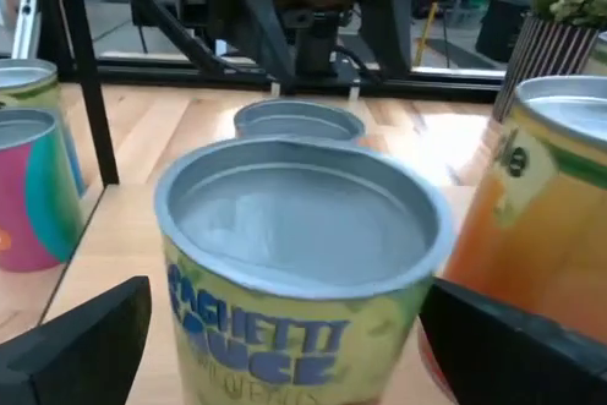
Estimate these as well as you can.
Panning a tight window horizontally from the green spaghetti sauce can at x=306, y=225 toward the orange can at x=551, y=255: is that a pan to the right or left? right
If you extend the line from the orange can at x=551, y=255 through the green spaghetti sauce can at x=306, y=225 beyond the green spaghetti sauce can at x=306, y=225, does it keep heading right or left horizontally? left
